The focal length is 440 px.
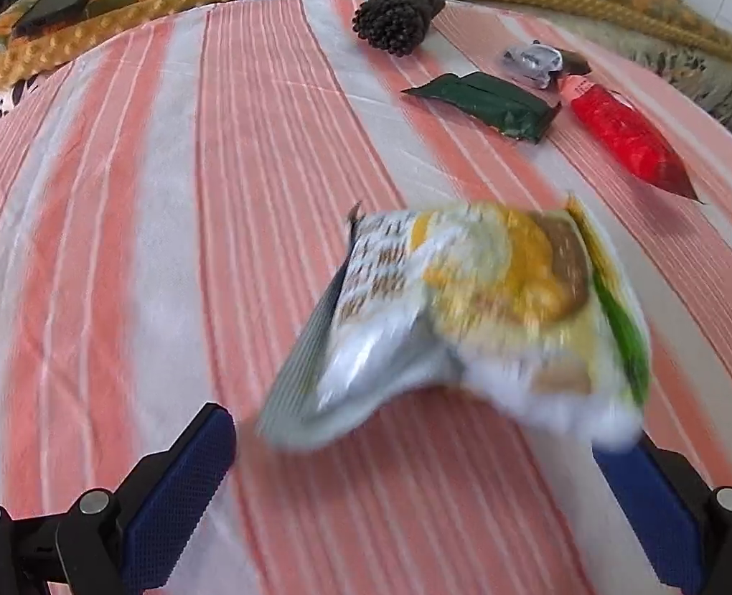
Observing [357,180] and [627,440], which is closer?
[627,440]

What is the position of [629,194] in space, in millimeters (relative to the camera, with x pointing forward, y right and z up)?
(209, 146, 58)

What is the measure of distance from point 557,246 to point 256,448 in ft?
0.322

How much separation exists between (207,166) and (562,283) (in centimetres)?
15.8

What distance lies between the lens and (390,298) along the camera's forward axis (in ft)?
0.344

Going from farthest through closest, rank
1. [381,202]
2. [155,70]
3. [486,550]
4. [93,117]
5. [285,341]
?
[155,70] → [93,117] → [381,202] → [285,341] → [486,550]

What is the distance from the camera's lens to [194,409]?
0.393 ft

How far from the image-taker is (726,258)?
18.9cm

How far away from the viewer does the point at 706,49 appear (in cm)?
66.6

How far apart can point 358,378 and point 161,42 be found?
0.316 m

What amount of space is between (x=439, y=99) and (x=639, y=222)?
0.130 m

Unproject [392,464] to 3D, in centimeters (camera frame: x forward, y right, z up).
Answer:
(11.6, 0.7, -4.6)

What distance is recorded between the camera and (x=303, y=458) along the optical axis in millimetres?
115

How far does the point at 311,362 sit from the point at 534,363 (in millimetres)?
53

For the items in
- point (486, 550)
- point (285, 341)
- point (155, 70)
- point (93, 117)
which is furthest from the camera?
point (155, 70)

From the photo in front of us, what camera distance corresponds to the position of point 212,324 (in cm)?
13.8

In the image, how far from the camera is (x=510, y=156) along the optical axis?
213 mm

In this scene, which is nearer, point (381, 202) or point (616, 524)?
point (616, 524)

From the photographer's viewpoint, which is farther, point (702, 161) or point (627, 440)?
point (702, 161)

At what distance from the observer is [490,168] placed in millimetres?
204

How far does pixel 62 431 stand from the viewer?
109 millimetres

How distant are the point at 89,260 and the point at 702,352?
0.839 feet

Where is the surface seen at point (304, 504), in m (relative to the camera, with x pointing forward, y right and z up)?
(0.107, -0.017, -0.055)
